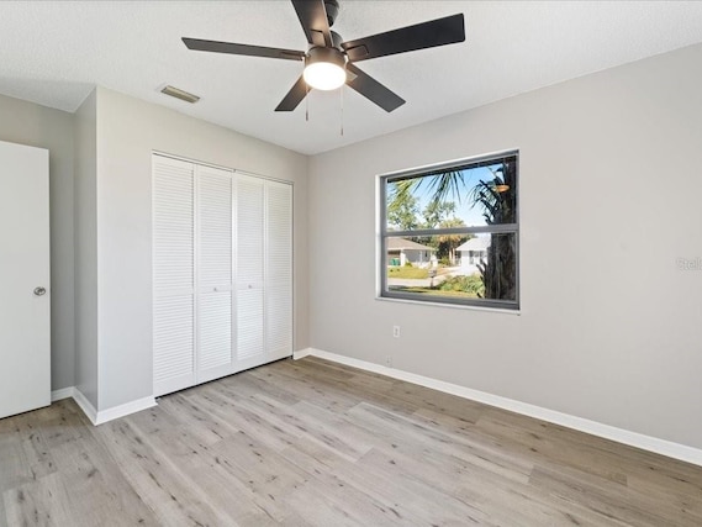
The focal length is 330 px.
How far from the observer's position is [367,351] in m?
3.65

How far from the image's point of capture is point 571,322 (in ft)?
8.03

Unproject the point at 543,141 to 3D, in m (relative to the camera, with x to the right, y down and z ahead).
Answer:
(1.46, -0.93, 2.56)

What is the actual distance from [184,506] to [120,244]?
6.27 feet

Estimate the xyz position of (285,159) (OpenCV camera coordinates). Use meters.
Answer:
(-0.77, -1.22, 3.90)

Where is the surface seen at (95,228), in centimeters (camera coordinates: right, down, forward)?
(-193, -26, 247)

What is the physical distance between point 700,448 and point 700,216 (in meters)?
1.39

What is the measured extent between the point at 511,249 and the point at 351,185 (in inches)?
71.9

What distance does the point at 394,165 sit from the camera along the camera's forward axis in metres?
3.41

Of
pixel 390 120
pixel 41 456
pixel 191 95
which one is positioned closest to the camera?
pixel 41 456

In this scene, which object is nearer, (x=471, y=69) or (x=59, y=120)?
(x=471, y=69)

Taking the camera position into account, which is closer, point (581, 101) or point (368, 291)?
point (581, 101)

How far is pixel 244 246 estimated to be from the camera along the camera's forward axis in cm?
354

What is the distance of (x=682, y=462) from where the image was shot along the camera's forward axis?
2.05 metres

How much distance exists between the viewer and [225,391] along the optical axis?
3.03 metres

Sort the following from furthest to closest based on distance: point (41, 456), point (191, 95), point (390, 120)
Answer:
point (390, 120)
point (191, 95)
point (41, 456)

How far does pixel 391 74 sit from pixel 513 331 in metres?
2.17

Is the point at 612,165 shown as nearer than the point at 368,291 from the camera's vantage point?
Yes

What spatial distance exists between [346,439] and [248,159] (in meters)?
2.82

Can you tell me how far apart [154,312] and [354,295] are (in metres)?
1.97

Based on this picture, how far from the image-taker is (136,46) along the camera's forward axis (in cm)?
201

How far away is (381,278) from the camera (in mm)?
3650

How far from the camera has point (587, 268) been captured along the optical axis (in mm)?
2381
